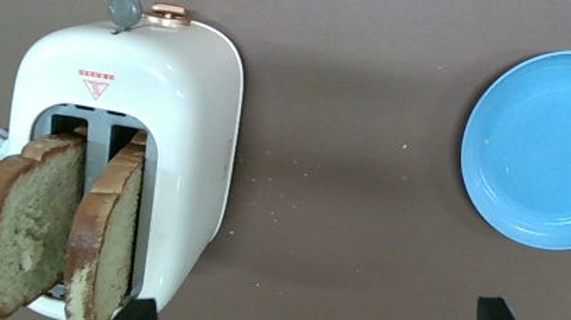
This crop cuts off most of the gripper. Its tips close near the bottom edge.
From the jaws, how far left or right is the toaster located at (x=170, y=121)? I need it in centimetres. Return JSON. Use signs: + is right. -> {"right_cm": -11.5}
